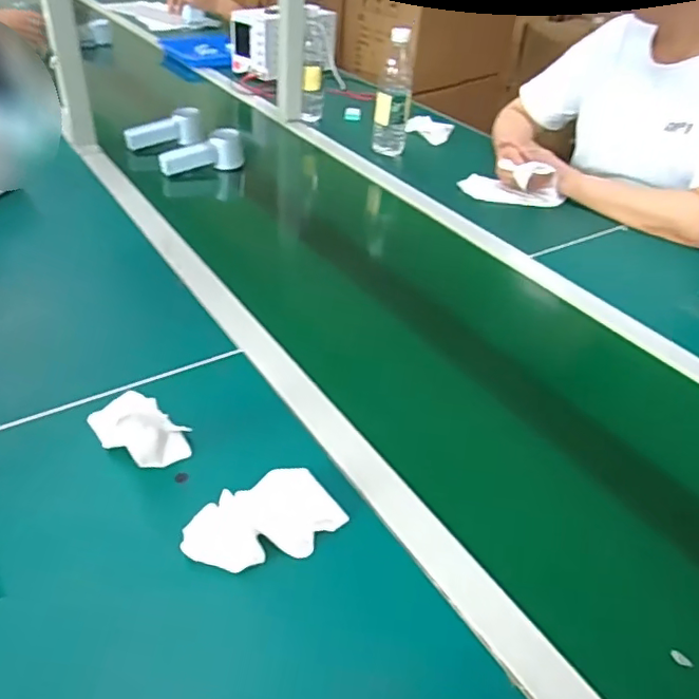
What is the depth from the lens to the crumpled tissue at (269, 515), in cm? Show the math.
Edge pixels: (184, 555), (330, 496)
True size across the line of sight ≈ 12.8 cm
Apparent size = sqrt((330 - 184)^2 + (555 - 496)^2) = 157 px
Focal length ≈ 610 px
Distance from the camera = focal length * true size / apparent size = 610 * 12.8 / 157 = 49.7 cm
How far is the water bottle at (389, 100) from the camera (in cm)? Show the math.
Edge pixels: (402, 26), (386, 157)
True size across the line of sight ≈ 25.7 cm
Apparent size = sqrt((402 - 386)^2 + (157 - 26)^2) = 132 px
Distance from the camera = focal length * true size / apparent size = 610 * 25.7 / 132 = 118.8 cm
